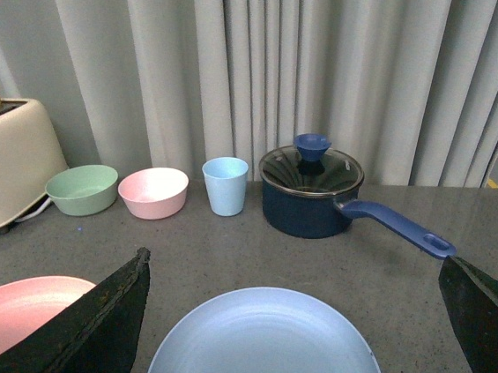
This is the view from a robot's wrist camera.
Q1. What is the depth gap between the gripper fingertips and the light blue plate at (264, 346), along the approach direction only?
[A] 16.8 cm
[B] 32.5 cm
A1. [A]

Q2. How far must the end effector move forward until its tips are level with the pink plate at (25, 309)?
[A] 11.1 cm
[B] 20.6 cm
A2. [B]

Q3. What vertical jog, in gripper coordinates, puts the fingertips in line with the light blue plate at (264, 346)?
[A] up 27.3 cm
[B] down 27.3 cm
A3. [B]

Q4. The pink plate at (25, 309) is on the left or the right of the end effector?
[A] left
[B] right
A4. [A]

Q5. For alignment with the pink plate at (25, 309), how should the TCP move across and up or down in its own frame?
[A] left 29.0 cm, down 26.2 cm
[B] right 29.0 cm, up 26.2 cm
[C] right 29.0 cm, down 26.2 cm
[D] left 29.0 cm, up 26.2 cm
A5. [A]

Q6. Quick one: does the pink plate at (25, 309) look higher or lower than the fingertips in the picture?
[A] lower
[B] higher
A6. [A]

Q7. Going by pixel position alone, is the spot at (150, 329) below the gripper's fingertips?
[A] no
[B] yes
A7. [B]

